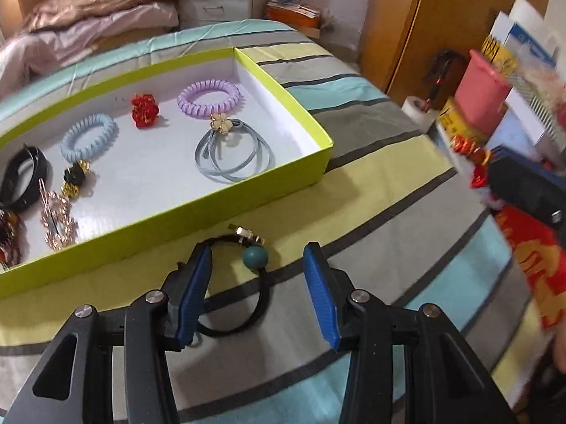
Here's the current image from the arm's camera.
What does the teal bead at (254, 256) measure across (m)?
0.013 meters.

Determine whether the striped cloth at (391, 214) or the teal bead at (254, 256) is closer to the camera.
The teal bead.

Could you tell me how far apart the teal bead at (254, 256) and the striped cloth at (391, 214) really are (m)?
0.096 meters.

